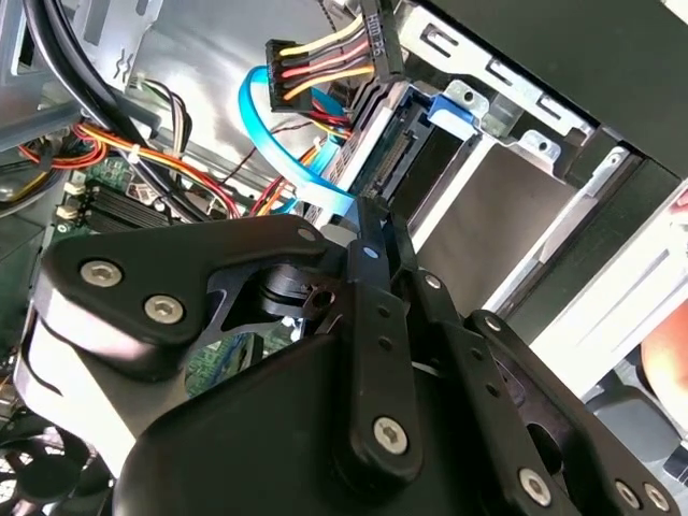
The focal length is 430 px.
Between the spot at pixel column 536, row 118 and the spot at pixel column 163, row 447, which is further from where the shot was taken? Probably the spot at pixel column 536, row 118.
Identify whichever of the spot at pixel column 499, row 287 and the spot at pixel column 198, row 328 lies farther from the camera. The spot at pixel column 499, row 287 is further.
What depth does the camera see the spot at pixel column 653, row 23 at? I'd say 5.1 inches.
If I'm looking through this camera, how far away is the spot at pixel column 326, row 448? 2.6 inches, roughly.
